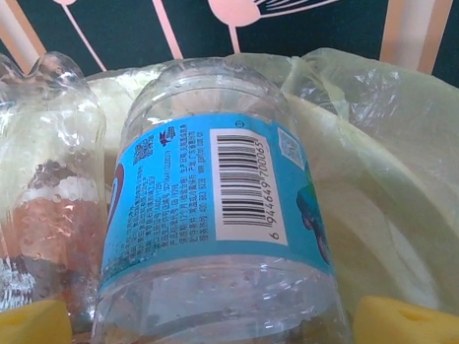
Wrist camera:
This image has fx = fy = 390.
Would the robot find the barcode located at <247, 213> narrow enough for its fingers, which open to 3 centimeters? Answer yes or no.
Yes.
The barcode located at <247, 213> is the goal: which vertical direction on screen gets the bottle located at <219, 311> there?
Up.
